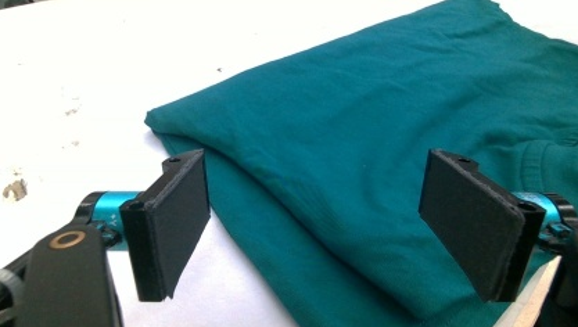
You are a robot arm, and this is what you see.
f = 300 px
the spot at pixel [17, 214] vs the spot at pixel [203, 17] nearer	the spot at pixel [17, 214]
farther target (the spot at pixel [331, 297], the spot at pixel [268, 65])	the spot at pixel [268, 65]
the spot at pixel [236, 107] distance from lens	20.4cm
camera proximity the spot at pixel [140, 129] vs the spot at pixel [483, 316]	the spot at pixel [483, 316]
